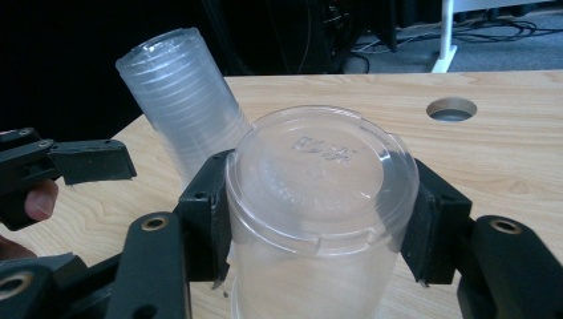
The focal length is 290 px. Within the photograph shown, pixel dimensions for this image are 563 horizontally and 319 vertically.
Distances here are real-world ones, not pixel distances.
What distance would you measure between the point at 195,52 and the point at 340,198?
123 millimetres

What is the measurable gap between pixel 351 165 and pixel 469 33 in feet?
6.644

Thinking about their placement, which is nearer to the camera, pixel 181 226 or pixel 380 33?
pixel 181 226

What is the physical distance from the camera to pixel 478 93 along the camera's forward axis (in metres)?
0.333

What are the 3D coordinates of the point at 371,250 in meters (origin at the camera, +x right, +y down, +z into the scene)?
(0.023, 0.024, 0.074)

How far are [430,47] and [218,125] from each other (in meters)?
1.876

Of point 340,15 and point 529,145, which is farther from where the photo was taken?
point 340,15

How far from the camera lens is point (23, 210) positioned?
16.8cm

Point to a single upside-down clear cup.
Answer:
(319,200)

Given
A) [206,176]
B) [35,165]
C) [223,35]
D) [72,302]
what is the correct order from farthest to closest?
[223,35]
[35,165]
[206,176]
[72,302]

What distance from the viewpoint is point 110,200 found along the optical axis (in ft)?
1.294

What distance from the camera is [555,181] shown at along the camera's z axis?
226 mm

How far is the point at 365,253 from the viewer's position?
74 millimetres

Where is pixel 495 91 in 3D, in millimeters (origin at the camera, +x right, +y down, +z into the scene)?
(245, -78, 327)

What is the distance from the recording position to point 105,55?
39.23 inches

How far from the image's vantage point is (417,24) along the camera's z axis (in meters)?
1.920

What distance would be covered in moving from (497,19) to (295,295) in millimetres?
2142

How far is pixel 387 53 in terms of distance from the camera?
1.787 metres
